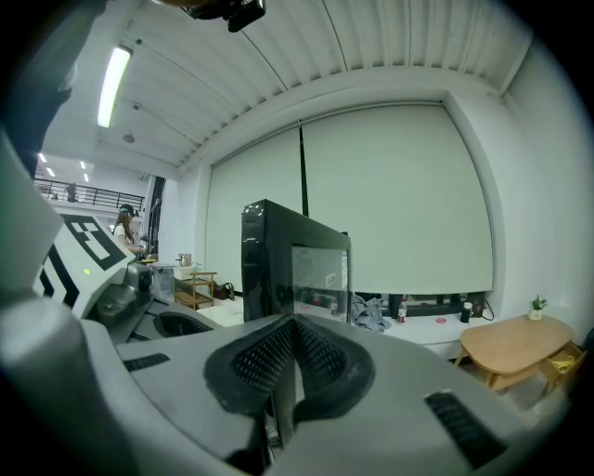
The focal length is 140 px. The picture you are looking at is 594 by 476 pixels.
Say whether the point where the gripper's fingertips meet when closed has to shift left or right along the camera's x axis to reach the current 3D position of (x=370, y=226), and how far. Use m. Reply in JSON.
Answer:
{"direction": "right", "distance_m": 0.637}

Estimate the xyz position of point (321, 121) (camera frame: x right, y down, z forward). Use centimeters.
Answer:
(28.8, -140.2, 135.5)

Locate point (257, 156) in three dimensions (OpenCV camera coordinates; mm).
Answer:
(-531, -1120, 1684)

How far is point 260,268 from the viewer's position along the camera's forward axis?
12.5 cm

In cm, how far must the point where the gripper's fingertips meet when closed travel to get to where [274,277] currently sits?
3.1

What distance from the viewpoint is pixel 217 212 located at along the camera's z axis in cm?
196.9

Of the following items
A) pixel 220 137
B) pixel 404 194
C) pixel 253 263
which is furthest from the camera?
pixel 220 137

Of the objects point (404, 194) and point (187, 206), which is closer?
point (404, 194)

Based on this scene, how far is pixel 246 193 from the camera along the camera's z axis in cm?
172.0

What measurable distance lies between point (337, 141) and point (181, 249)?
2933mm

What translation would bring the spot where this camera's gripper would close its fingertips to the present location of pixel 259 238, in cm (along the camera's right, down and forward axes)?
(-2.8, -5.5, 2.1)

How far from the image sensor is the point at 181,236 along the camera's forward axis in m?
2.150

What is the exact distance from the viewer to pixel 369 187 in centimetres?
113.0

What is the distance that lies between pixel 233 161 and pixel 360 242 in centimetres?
209.3

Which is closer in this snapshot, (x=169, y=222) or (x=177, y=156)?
(x=177, y=156)

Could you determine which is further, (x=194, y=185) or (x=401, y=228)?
(x=194, y=185)

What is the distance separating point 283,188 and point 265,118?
3.150 ft

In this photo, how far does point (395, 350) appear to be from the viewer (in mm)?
53

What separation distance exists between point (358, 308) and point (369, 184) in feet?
3.418

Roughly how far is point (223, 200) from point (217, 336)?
88.18 inches

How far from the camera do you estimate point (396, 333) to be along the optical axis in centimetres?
75.3

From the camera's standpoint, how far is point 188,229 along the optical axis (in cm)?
202.1

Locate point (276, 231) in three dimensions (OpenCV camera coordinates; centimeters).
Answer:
(-2.0, -0.9, 13.3)

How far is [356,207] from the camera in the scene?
1.179 meters

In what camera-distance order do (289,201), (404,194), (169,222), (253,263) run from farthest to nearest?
(169,222), (289,201), (404,194), (253,263)

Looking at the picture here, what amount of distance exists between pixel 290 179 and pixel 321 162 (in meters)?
0.384

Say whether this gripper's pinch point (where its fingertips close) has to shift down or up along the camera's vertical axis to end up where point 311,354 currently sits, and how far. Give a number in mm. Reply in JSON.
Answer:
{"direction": "down", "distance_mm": 29}
